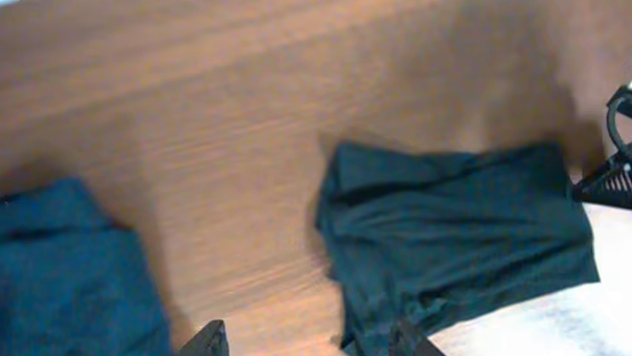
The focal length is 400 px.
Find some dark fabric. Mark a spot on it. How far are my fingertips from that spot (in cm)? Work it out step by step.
Where the fingertips would meet: pixel (307, 339), depth ~ 9.5 cm
Dark fabric: pixel (457, 236), depth ~ 43.1 cm
Forward = object depth - fingertip depth = 43.1 - 9.5 = 33.6 cm
Right of the fingertips ~ 16.1 cm
Down from the fingertips ~ 0.6 cm
Total distance = sqrt(forward**2 + right**2 + down**2) = sqrt(33.6**2 + 16.1**2 + 0.6**2) = 37.3 cm
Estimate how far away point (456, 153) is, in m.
0.443
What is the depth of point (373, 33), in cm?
45.4
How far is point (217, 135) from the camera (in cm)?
45.0
